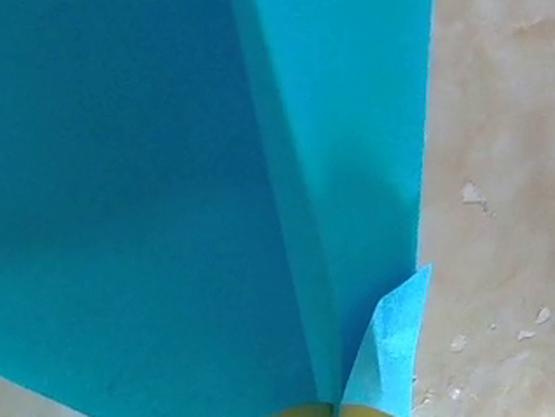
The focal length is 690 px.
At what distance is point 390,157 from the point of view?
151 mm

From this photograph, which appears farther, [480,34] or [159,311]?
[480,34]

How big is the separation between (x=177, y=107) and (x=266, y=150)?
2.1cm

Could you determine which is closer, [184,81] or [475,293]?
[184,81]

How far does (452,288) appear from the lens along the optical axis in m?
0.199

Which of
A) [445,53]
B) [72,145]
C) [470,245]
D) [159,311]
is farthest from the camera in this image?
[470,245]

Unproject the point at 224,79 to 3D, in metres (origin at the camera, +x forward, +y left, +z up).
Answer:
(0.120, 0.009, 0.023)

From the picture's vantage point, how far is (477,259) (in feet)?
0.655

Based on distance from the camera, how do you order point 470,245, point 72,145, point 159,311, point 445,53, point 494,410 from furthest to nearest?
point 494,410 → point 470,245 → point 445,53 → point 159,311 → point 72,145

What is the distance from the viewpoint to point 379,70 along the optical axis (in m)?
0.141

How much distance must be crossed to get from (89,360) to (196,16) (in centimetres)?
6.6

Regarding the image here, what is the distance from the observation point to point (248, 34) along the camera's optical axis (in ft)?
0.388

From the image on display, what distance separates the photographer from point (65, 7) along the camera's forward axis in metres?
0.101

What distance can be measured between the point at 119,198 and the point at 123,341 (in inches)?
1.18

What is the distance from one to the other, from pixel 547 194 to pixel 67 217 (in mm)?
151

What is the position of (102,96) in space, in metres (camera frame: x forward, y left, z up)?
(0.110, 0.027, 0.018)

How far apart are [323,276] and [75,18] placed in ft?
0.231

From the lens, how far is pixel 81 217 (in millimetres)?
116

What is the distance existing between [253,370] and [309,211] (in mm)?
38

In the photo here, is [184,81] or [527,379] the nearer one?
[184,81]

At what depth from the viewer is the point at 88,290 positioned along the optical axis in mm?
123

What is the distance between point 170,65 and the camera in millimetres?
114

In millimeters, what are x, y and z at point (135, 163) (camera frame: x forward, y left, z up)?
(118, 24, 8)
